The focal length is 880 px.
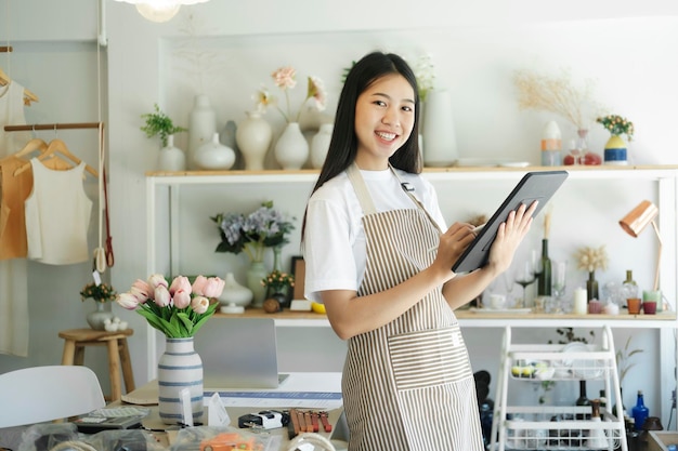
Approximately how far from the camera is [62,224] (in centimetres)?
451

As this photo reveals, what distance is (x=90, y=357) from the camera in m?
4.98

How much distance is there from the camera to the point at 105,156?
15.9 ft

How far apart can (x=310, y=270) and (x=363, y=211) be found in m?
0.20

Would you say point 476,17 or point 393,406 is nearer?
point 393,406

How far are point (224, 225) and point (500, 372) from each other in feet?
5.33

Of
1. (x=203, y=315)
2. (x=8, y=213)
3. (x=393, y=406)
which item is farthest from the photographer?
(x=8, y=213)

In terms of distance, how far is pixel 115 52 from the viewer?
15.5 ft

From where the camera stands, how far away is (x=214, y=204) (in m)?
4.84

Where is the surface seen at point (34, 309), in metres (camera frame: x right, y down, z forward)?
(-1.73, 0.48, 4.99)

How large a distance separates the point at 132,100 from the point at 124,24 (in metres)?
0.41

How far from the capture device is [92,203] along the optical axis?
479cm

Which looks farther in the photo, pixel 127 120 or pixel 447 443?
pixel 127 120

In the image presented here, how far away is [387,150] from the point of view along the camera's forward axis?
2068mm

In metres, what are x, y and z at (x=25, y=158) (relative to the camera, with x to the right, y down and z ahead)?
(-1.72, -0.37, 4.85)

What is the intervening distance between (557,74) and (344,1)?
3.81ft

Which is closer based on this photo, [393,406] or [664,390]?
[393,406]

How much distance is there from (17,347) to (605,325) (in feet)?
9.91

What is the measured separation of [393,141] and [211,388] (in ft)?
3.84

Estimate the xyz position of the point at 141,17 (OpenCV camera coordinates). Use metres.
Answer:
(-1.05, -1.10, 4.67)

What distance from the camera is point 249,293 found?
14.9ft

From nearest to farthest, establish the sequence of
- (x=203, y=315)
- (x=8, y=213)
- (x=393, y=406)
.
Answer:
(x=393, y=406) < (x=203, y=315) < (x=8, y=213)

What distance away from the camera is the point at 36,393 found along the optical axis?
2773mm
